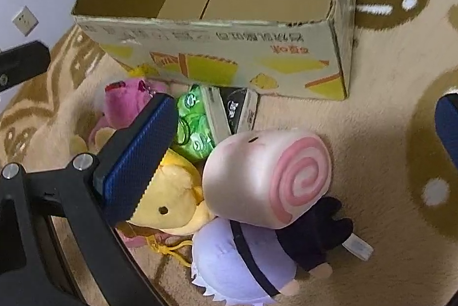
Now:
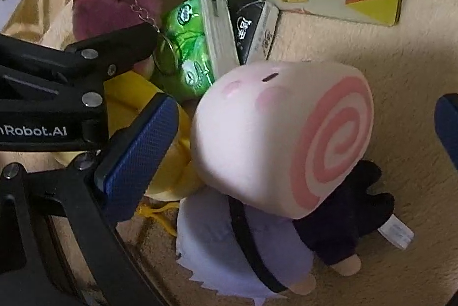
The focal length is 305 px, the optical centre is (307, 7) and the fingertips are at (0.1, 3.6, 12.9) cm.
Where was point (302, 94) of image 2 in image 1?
[273, 147]
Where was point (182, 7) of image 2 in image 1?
[187, 95]
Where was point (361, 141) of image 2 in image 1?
[323, 181]
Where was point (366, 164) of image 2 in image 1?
[330, 199]
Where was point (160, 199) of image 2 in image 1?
[175, 235]
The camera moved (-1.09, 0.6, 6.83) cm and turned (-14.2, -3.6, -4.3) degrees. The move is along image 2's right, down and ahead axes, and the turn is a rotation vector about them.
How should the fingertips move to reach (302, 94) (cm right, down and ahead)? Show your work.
Same point in image 1: (273, 147)
Lens distortion: too large to triangulate
Estimated depth ≈ 10.3 cm
Right of the camera = (x - centre x) × depth / focal length = (302 - 307) × 10.3 / 305 = -0.2 cm
Down from the camera = (y - centre y) × depth / focal length = (94 - 7) × 10.3 / 305 = 2.9 cm
From the fingertips = (right, down, depth) - fingertips = (-0.2, 2.9, 10.3) - (0.1, 3.6, 12.9) = (-0.3, -0.7, -2.6) cm
Between the fingers? maybe
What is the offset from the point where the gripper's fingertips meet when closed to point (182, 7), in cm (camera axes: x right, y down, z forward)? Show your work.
Same point in image 1: (187, 95)
Lens distortion: too large to triangulate
Estimated depth ≈ 15.9 cm
Right of the camera ≈ -6.9 cm
Down from the camera ≈ 0.0 cm
From the fingertips = (right, down, depth) - fingertips = (-6.9, 0.0, 15.9) - (0.1, 3.6, 12.9) = (-7.0, -3.6, 3.0) cm
Between the fingers? no
